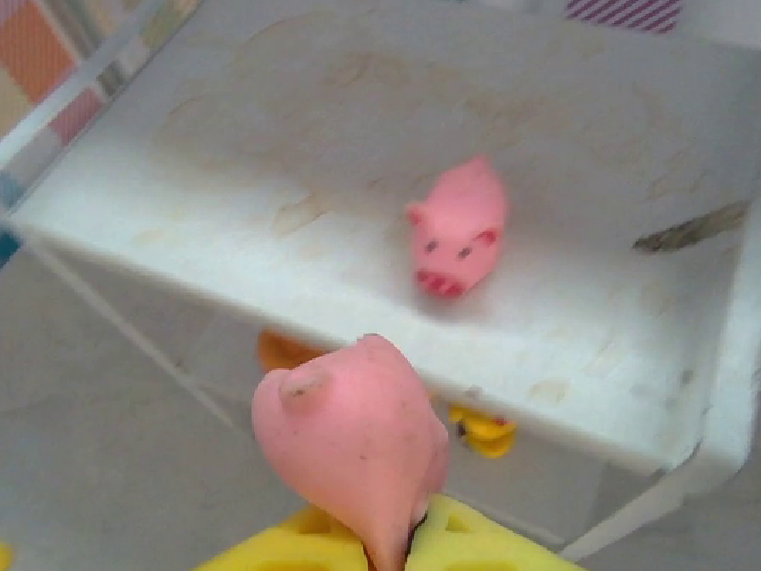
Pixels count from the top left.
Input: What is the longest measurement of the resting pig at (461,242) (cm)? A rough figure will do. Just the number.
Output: 4
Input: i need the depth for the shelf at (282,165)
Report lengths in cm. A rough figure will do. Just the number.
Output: 24
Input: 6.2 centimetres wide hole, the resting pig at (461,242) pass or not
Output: Yes
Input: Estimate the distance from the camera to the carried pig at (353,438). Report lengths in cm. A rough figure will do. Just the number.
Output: 8
